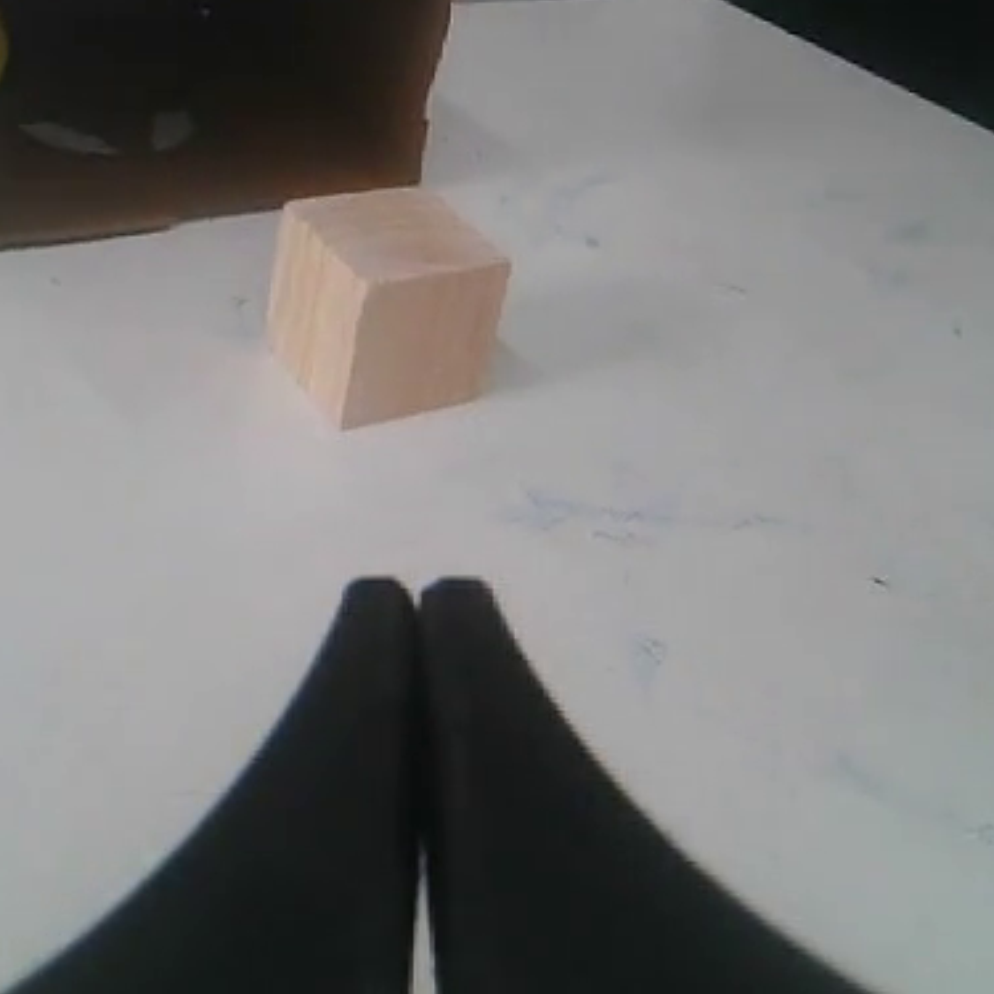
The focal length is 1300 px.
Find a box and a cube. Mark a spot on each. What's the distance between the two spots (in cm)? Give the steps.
Box: pixel (208, 1), depth: about 52.9 cm
Cube: pixel (385, 284), depth: about 42.4 cm
Difference in the image plane: about 13.9 cm
Depth difference = 52.9 - 42.4 = 10.5 cm
Straight-line distance = sqrt(difference in the image plane^2 + depth difference^2) = sqrt(13.9^2 + 10.5^2) = 17.4 cm
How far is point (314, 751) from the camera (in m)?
0.09
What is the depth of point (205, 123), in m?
0.56
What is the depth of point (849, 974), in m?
0.30
